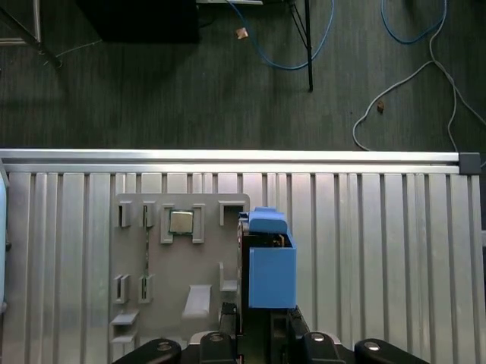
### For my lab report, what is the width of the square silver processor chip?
3.3 cm

